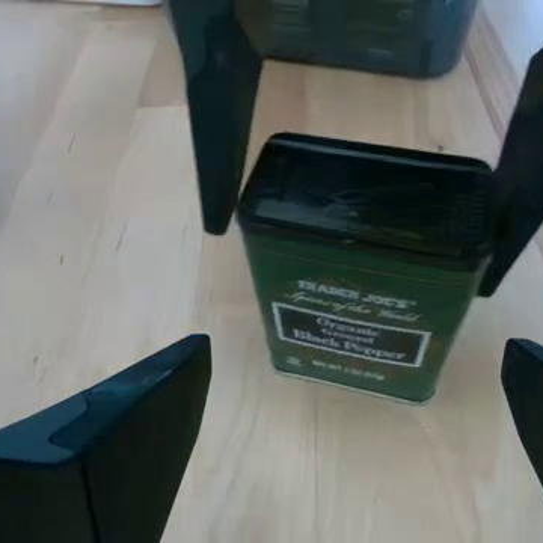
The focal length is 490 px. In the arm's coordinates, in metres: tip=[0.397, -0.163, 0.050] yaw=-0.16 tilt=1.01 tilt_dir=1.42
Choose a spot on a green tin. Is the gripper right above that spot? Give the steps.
Green tin: pixel (364, 220)
Going straight down, the gripper lands at: (339, 450)
Gap right in the image ≈ 0.003 m
Gap up in the image ≈ 0.024 m
Image right, in the arm's axes = (cos(yaw), sin(yaw)) = (cos(-0.16), sin(-0.16)) = (0.987, -0.159)
Image up, in the arm's axes = (-sin(yaw), cos(yaw)) = (0.159, 0.987)
Move = gap right × image right + gap up × image up = 0.003 × (0.987, -0.159) + 0.024 × (0.159, 0.987) = (0.007, 0.023) m
Goal = tip + move = (0.397, -0.163) + (0.007, 0.023) = (0.404, -0.140) m
Distance to move = √(0.007² + 0.023²) = 0.024 m
Lined up (within 0.02 m)? 0.024 ≥ 0.02, so no
